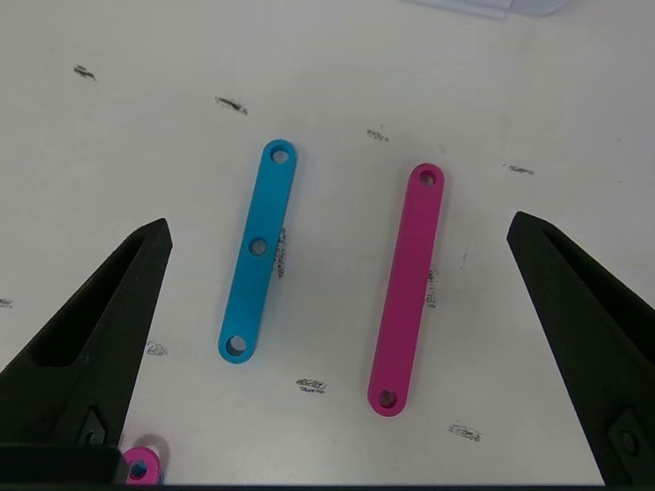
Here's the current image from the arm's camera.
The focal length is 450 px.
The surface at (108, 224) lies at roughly 232 millimetres from the camera.
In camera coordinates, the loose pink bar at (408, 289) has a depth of 223 millimetres.
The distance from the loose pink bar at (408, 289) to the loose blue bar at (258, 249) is 78 millimetres.
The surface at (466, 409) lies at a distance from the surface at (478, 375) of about 18 millimetres.
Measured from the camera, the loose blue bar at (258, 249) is 228 millimetres away.
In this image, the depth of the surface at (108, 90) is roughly 248 millimetres.
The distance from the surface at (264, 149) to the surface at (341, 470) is 165 millimetres.
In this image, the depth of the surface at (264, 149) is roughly 233 millimetres.
